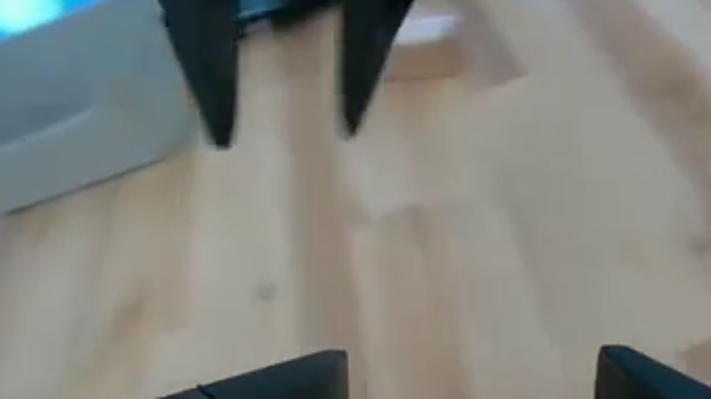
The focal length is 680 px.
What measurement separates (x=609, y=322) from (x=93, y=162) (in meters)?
0.404

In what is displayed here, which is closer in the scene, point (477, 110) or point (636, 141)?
point (636, 141)

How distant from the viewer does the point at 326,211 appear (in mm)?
423

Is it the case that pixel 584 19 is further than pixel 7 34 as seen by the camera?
No

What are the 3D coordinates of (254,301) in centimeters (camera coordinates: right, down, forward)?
(-5.7, 5.8, 38.9)

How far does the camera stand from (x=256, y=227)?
0.436 meters

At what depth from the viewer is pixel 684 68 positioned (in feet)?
1.289

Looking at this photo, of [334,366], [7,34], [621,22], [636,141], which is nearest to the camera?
[334,366]

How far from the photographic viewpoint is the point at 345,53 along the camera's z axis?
0.694ft

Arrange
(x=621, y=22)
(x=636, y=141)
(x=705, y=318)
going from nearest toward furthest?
1. (x=705, y=318)
2. (x=636, y=141)
3. (x=621, y=22)

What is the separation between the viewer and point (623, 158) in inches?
14.20

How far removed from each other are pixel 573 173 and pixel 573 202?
2.2 cm

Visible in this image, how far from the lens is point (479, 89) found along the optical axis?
1.486 feet

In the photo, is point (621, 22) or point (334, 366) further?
point (621, 22)

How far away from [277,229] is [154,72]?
0.586 feet

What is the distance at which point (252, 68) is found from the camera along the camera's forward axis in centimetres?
59.3

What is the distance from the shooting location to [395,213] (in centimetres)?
39.7

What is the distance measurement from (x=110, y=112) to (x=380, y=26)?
344 millimetres

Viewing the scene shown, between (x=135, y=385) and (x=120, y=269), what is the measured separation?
0.341ft

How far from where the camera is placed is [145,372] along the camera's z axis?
0.382 m

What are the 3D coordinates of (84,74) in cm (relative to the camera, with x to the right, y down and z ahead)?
(-23.0, -10.5, 61.2)

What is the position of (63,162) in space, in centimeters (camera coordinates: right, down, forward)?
(-21.9, -2.6, 53.6)

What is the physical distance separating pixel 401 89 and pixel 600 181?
178 mm
